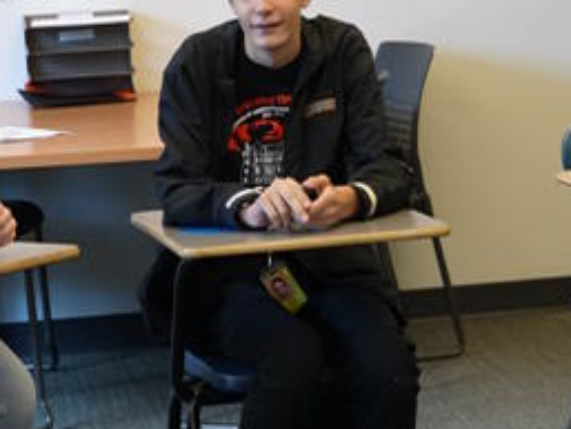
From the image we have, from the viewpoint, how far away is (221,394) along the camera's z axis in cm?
320

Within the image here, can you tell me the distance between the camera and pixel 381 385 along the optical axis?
124 inches

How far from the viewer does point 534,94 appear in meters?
5.58

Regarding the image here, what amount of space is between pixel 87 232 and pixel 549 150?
5.00 feet

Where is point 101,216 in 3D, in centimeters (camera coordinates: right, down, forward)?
(-58, 1, 542)

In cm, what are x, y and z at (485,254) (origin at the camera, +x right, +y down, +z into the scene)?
(66, 13, 564)

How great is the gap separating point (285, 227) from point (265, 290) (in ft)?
0.67

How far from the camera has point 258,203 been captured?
10.2 feet

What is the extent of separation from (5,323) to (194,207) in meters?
2.37

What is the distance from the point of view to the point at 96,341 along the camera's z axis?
546 centimetres

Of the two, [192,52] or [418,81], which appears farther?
[418,81]

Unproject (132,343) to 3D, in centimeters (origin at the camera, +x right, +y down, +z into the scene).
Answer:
(-48, 41, 548)

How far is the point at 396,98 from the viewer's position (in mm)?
5093

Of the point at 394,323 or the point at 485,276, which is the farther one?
the point at 485,276

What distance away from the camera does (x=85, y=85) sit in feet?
17.2

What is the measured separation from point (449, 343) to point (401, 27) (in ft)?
3.35

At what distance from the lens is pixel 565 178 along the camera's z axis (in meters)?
3.34

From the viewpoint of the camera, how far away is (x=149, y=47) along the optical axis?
5.37 m

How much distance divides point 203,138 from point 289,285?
35cm

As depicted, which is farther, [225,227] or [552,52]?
[552,52]

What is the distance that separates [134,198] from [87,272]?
0.27 meters
